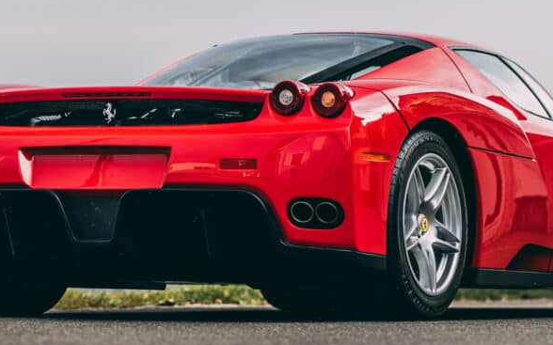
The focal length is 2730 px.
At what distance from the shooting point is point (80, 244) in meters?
10.8

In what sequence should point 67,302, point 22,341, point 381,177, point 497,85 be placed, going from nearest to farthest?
point 22,341 < point 381,177 < point 497,85 < point 67,302

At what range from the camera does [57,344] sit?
888 cm

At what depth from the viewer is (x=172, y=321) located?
11.5 m

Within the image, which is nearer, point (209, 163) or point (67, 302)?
point (209, 163)

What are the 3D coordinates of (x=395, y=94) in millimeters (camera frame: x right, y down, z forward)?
(484, -318, 11097)

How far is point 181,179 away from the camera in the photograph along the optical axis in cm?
1061

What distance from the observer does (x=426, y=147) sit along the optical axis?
445 inches

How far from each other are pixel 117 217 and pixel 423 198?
141cm

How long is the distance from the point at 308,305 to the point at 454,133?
8.54 feet

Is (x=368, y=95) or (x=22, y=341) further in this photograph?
(x=368, y=95)

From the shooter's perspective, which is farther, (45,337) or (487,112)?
(487,112)

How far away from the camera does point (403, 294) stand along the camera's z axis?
11026 millimetres

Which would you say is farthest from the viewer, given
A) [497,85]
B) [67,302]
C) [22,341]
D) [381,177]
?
[67,302]

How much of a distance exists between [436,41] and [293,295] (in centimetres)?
165

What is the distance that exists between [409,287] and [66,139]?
1.51 m

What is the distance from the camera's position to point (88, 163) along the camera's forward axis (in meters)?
10.8

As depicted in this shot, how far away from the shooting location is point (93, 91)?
433 inches

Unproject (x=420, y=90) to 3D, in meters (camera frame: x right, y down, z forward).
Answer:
(0.60, -0.34, 11.41)

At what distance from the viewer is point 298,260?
10.6 meters

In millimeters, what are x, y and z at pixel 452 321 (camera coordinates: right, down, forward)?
(731, 620, 11307)

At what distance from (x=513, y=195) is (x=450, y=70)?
0.71m

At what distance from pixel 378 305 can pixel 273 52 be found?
6.37ft
